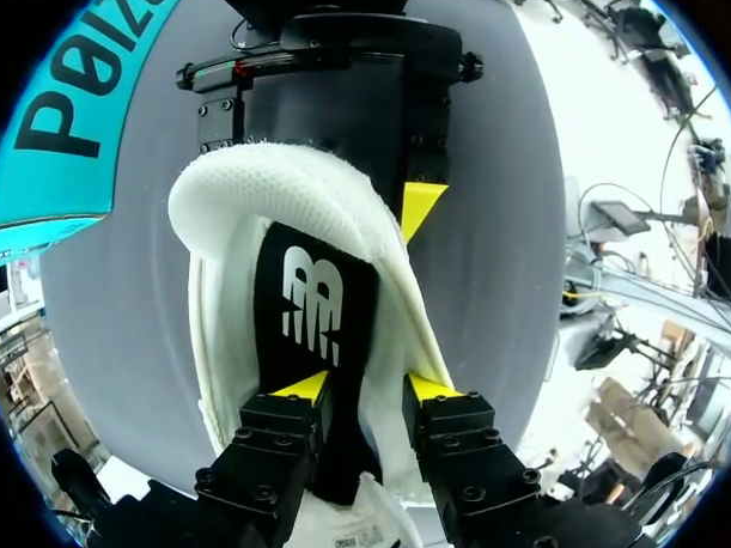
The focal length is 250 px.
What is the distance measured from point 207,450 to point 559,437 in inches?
90.21

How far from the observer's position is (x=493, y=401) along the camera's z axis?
0.182 metres

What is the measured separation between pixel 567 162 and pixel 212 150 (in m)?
1.259

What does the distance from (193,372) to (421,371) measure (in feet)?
0.593

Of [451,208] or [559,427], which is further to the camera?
[559,427]

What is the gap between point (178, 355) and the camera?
15.8 centimetres

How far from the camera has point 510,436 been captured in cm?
19.5

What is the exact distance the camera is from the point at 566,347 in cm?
68.2

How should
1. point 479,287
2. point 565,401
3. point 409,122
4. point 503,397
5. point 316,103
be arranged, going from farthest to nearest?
point 565,401, point 503,397, point 479,287, point 316,103, point 409,122

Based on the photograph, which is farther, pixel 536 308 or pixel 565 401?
pixel 565 401

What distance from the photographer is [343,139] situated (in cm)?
14.0

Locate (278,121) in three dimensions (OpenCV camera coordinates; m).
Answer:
(-0.057, -0.099, 0.135)

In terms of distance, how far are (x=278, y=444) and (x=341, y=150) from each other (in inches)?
5.95

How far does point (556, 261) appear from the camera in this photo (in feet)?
0.536

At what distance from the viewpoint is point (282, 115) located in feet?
0.441

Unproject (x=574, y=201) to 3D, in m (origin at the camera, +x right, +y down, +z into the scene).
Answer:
(0.683, -0.242, 0.591)

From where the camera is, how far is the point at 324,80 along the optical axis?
0.432 feet

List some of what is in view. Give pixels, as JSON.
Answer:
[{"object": "black insole", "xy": [314, 300]}]
